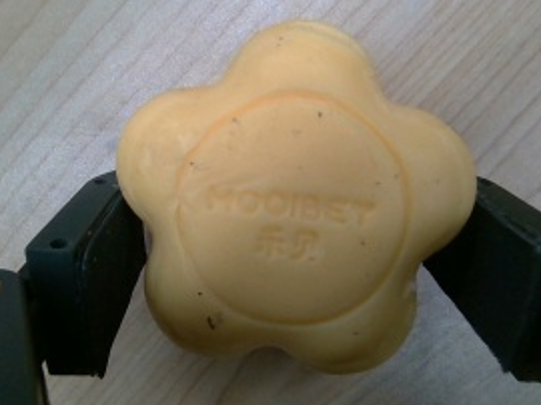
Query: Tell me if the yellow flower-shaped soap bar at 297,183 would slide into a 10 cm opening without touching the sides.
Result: Yep
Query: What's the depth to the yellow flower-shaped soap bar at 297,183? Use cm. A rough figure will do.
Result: 6 cm
